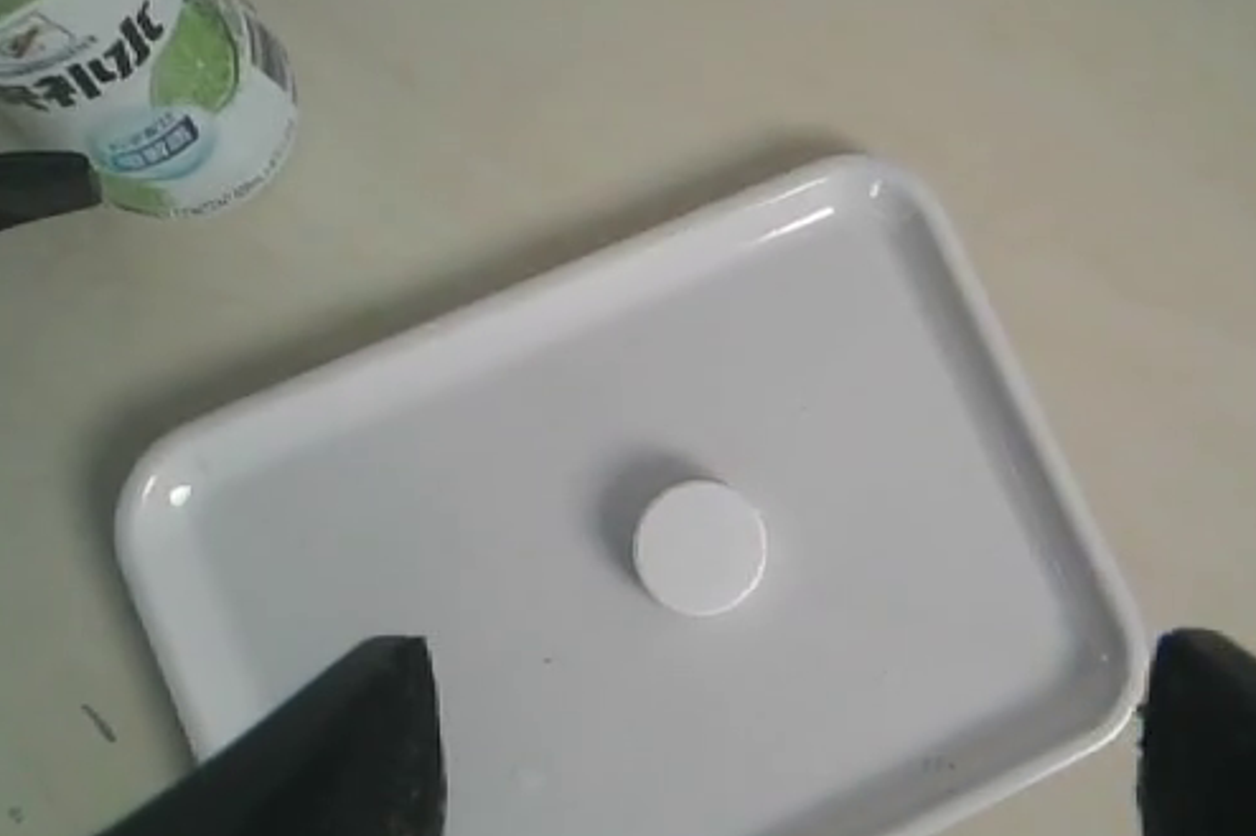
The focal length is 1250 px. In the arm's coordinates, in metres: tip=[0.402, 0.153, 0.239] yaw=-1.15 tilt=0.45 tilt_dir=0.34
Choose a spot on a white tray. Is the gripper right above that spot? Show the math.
White tray: pixel (664, 776)
Spot straight below the gripper: (733, 568)
Error right in the picture ≈ -0.018 m
Error up in the picture ≈ -0.061 m
Picture right, in the arm's axes = (cos(yaw), sin(yaw)) = (cos(-1.15), sin(-1.15)) = (0.408, -0.913)
Picture up, in the arm's axes = (-sin(yaw), cos(yaw)) = (0.913, 0.408)
Move = error right * picture right + error up * picture up = -0.018 * (0.408, -0.913) + (-0.061) * (0.913, 0.408) = (-0.063, -0.008) m
Goal = tip + move = (0.402, 0.153) + (-0.063, -0.008) = (0.339, 0.145) m
Length of the move = sqrt((-0.063)^2 + (-0.008)^2) = 0.064 m
Lined up (within 0.02 m)? 0.064 >= 0.02, so no
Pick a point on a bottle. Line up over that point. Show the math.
Bottle: pixel (115, 57)
Spot straight below the gripper: (733, 568)
Error right in the picture ≈ -0.147 m
Error up in the picture ≈ 0.119 m
Picture right, in the arm's axes = (cos(yaw), sin(yaw)) = (cos(-1.15), sin(-1.15)) = (0.408, -0.913)
Picture up, in the arm's axes = (-sin(yaw), cos(yaw)) = (0.913, 0.408)
Move = error right * picture right + error up * picture up = -0.147 * (0.408, -0.913) + 0.119 * (0.913, 0.408) = (0.049, 0.183) m
Goal = tip + move = (0.402, 0.153) + (0.049, 0.183) = (0.451, 0.336) m
Length of the move = sqrt(0.049^2 + 0.183^2) = 0.189 m
Lined up before the move (within 0.02 m)? 0.189 >= 0.02, so no
